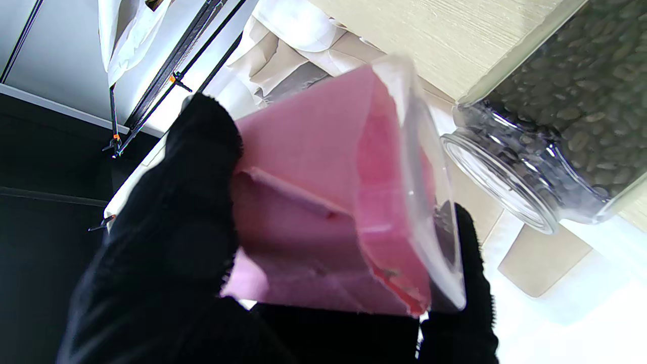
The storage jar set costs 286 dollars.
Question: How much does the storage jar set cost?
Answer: The storage jar set costs 286 dollars.

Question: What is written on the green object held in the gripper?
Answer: The object in the gripper is pink, not green, and no writing can be made out on it.

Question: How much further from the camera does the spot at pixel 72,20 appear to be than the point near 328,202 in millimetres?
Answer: About 1908 mm

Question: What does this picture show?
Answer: A black gripper holds a blurry pink object with a clear edge, near a clear jar of dark beans and a light wooden surface.

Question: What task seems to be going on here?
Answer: Handling a pink object

